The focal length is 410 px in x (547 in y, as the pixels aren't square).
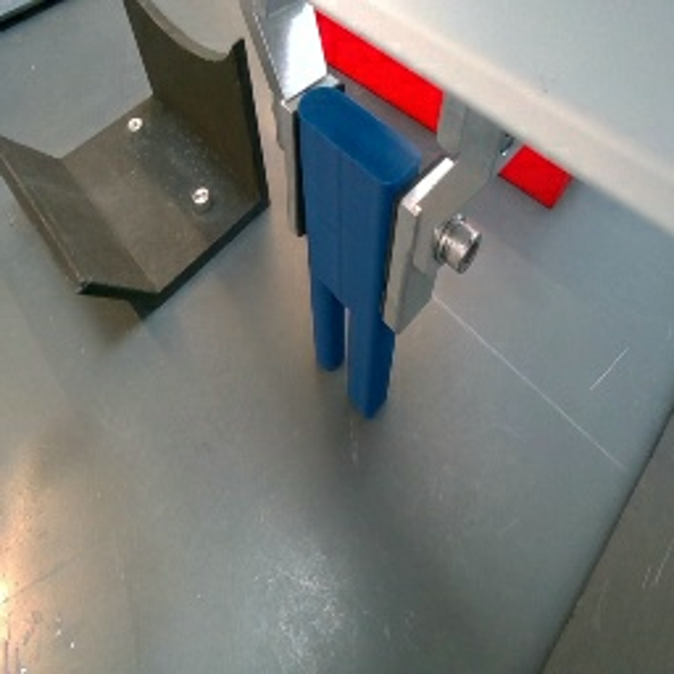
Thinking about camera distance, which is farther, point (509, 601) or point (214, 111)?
point (214, 111)

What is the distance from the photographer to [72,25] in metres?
0.346

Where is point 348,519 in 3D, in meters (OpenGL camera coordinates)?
(0.008, -0.056, -0.169)

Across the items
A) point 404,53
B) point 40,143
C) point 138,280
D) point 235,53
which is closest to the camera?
point 404,53

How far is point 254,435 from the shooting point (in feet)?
0.611

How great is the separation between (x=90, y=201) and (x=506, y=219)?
0.244m

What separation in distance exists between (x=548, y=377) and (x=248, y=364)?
0.143m

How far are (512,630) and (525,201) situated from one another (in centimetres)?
17.5

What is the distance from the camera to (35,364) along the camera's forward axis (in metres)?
0.206

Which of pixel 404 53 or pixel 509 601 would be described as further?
pixel 509 601

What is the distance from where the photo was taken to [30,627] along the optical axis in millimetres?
157

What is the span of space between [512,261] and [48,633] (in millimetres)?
246

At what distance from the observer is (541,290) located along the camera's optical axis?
0.214 metres

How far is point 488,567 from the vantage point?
16.0 centimetres

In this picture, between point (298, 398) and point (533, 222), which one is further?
point (533, 222)

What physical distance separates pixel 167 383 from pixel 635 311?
23.5cm

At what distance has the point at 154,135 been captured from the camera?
268 mm

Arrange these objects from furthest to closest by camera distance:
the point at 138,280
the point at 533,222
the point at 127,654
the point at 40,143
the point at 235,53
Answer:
the point at 40,143 → the point at 533,222 → the point at 138,280 → the point at 235,53 → the point at 127,654

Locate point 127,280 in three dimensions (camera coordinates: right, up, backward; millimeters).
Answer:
(-100, 22, -204)

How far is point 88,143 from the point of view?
0.268 meters

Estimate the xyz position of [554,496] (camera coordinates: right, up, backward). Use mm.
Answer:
(93, -49, -170)

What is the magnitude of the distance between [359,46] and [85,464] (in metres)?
0.249

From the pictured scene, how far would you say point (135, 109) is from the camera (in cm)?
28.0
